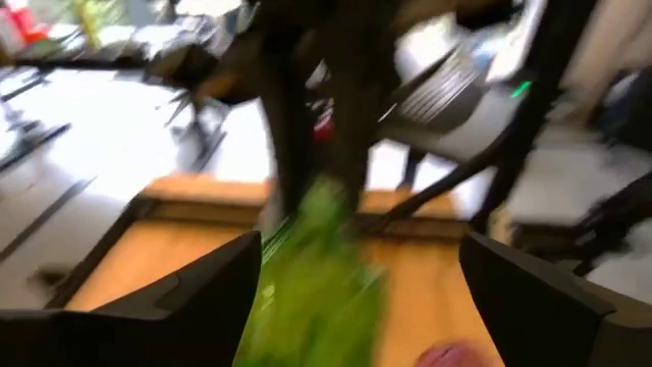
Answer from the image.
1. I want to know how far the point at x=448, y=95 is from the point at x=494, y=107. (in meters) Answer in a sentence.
The point at x=494, y=107 lies at a distance from the point at x=448, y=95 of about 0.144 metres.
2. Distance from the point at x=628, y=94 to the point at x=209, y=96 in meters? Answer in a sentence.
Between the point at x=209, y=96 and the point at x=628, y=94, the distance is 3.490 metres.
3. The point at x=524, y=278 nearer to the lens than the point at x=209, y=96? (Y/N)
Y
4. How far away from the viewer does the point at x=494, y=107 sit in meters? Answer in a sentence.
From the lens, the point at x=494, y=107 is about 1.024 metres away.
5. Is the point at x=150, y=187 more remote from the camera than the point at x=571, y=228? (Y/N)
Y
